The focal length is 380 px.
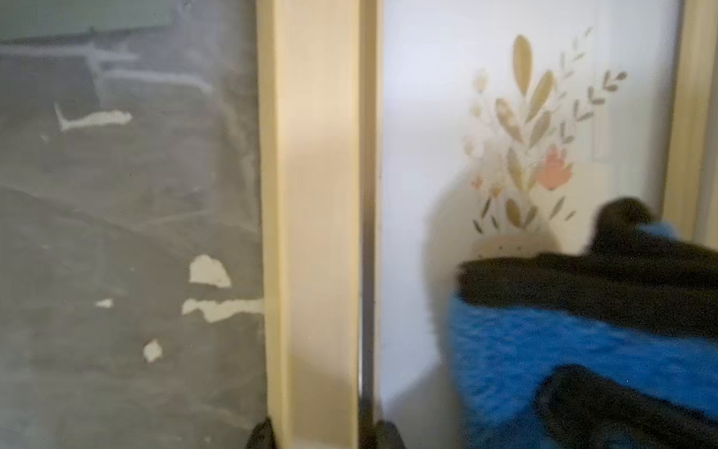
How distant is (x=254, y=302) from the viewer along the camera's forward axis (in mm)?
90

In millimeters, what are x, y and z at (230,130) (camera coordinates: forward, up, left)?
(83, 20, 29)

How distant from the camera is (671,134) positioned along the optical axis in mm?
136

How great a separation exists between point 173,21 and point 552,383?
0.119 metres

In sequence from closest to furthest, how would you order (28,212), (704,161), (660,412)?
(28,212), (660,412), (704,161)

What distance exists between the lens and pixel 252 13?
82 mm

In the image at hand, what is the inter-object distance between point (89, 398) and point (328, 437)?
0.176 ft

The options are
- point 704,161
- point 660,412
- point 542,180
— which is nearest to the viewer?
point 660,412

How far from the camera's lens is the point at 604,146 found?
12.5 cm

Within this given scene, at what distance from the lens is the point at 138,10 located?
69mm

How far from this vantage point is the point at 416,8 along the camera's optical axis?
0.310 feet

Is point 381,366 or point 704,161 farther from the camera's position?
point 704,161

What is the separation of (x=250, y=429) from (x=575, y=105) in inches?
4.83

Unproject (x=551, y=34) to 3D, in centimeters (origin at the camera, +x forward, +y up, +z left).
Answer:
(11.2, 4.8, -5.1)

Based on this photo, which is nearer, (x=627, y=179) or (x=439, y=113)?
(x=439, y=113)

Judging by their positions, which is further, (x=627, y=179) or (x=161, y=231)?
(x=627, y=179)

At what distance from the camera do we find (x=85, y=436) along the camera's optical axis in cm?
7.8

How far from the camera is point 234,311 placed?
8.8 centimetres

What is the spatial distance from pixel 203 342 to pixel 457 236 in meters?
0.069

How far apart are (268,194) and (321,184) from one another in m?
0.012

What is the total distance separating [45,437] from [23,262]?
0.120ft

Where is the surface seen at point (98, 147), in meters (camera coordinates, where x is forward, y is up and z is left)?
(0.074, 0.015, 0.054)

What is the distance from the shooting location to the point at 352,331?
8.6cm
